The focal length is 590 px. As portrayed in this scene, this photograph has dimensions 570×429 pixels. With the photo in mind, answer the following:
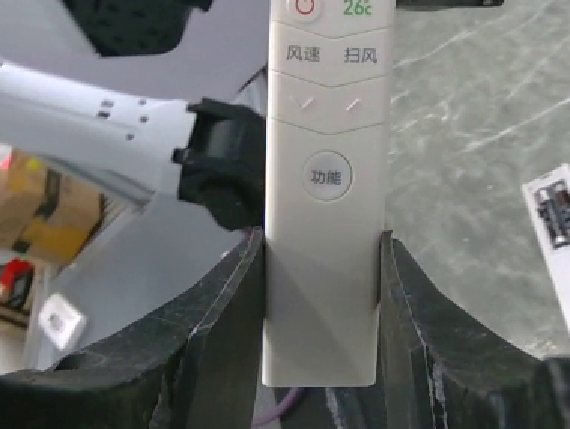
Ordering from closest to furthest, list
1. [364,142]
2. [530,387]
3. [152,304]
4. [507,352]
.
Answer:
[530,387]
[507,352]
[364,142]
[152,304]

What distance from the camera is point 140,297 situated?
74.5cm

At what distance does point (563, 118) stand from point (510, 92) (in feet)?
0.191

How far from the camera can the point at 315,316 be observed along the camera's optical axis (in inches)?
5.73

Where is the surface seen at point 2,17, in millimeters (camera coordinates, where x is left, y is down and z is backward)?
(164, -115, -352)

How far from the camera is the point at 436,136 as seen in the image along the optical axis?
499 millimetres

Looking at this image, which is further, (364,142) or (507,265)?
(507,265)

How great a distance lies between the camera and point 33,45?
366 mm

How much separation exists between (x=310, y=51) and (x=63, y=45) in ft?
0.892

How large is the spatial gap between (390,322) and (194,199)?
0.388 m

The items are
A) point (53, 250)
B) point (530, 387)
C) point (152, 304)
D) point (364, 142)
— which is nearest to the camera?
point (530, 387)

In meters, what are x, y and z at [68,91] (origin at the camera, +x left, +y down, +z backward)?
(0.166, -0.095, -0.466)

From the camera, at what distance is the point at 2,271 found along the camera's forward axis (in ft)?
7.095

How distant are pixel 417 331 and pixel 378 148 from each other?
58 millimetres

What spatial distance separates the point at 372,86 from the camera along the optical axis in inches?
5.20

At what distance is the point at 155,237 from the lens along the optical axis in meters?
0.790

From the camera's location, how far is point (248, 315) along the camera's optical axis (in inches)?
4.78

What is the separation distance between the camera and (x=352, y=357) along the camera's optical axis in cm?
14.7

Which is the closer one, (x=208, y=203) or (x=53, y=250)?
(x=208, y=203)

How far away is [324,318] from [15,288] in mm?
2260

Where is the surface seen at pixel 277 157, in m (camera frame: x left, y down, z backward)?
(0.002, -0.013, -0.134)

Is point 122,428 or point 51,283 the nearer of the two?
point 122,428

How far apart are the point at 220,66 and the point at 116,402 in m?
0.755
